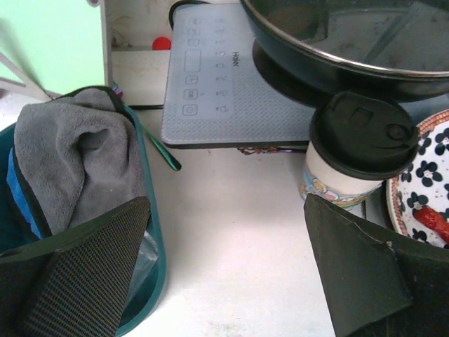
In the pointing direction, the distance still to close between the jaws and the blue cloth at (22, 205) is 7.0 centimetres.
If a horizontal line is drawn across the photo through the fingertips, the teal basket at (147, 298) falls below it.
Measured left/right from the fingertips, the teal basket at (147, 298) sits 5.6 centimetres left.
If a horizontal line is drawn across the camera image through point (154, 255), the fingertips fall above it.
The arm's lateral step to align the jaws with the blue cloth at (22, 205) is 20.4 centimetres left.
